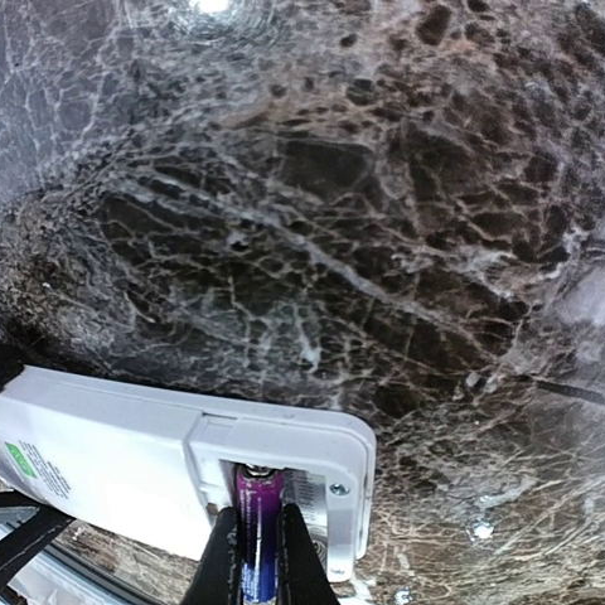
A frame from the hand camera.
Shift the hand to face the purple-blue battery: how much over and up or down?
right 0.0 centimeters and up 1.7 centimeters
